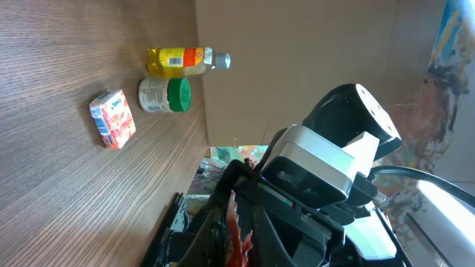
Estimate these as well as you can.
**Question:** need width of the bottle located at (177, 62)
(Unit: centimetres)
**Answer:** 5.3 centimetres

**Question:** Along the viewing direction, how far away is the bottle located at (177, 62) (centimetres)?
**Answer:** 47.7 centimetres

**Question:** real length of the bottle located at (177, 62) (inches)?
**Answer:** 6.6 inches

